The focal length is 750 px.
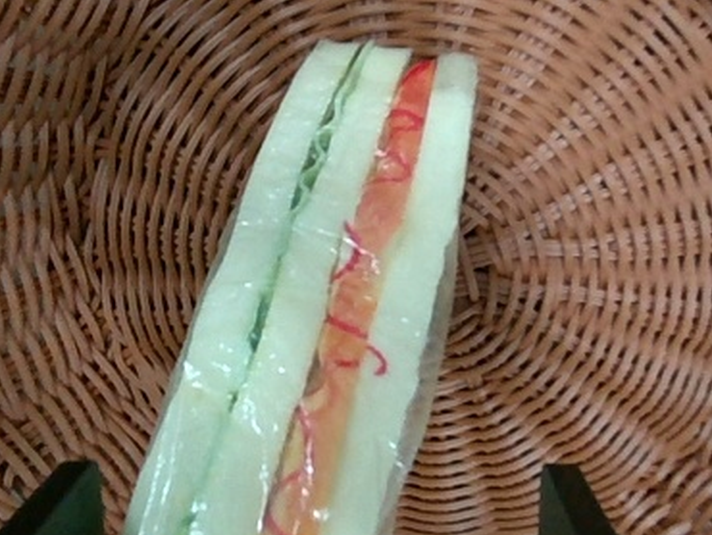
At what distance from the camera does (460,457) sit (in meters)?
0.252

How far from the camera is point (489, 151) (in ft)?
0.722

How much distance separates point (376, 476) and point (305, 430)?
17mm

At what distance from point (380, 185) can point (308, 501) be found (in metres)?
0.069

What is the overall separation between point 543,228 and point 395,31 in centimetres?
7.4

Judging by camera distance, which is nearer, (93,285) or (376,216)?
(376,216)

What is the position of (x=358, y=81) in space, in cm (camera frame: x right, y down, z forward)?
(0.1, -4.6, 18.3)

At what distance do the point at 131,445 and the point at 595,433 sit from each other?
154 millimetres

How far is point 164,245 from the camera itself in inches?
9.56

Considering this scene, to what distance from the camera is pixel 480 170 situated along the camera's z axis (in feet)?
0.727

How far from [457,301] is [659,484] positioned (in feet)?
0.296

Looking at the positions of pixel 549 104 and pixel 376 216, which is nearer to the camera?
pixel 376 216

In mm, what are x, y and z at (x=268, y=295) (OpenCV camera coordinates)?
(-19, 6, 162)

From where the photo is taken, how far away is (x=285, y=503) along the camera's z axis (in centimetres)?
14.7

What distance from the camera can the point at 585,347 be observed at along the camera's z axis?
9.19 inches

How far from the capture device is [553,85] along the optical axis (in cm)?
21.3

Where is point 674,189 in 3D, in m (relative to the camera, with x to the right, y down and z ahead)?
(0.093, -0.023, 0.214)

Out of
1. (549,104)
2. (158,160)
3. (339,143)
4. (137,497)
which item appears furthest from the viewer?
(158,160)

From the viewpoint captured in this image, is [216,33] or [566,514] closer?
[566,514]

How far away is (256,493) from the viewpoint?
147mm

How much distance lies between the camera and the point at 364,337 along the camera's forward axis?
0.519 ft

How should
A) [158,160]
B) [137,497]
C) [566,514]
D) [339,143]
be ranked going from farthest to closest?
[158,160] → [339,143] → [137,497] → [566,514]

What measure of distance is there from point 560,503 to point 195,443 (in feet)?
0.233
